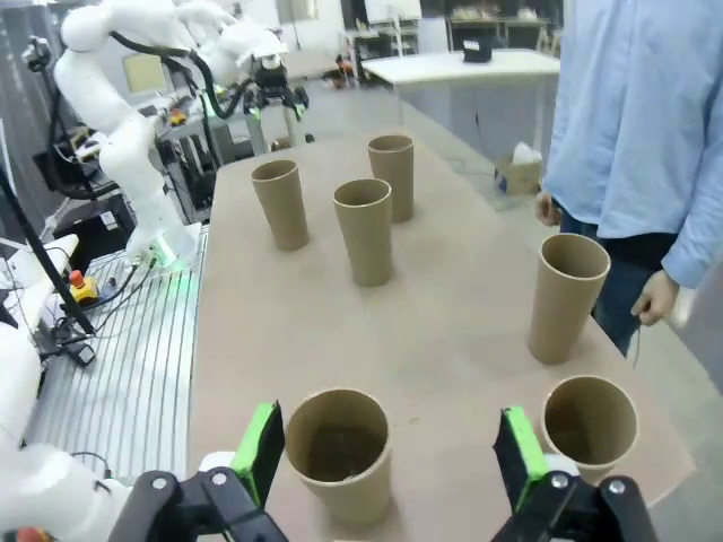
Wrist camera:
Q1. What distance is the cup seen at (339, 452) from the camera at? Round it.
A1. 0.4 m

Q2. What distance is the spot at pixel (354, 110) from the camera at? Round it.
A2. 5.0 m

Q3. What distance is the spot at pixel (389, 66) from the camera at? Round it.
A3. 2.1 m

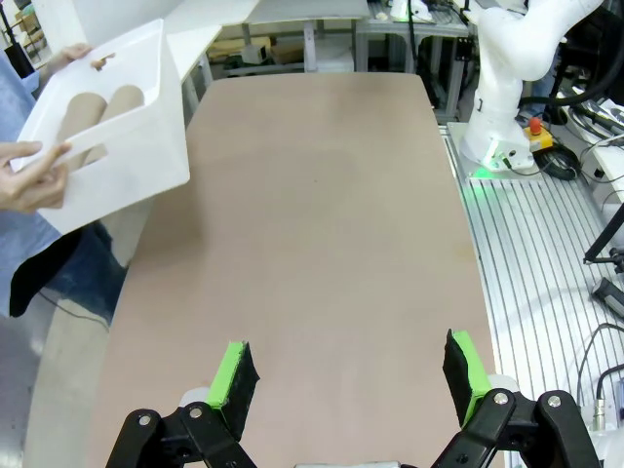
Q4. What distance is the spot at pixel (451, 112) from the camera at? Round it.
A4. 2.0 m

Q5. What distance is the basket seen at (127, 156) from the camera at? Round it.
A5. 0.4 m

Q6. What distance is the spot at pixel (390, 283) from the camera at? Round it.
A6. 0.5 m

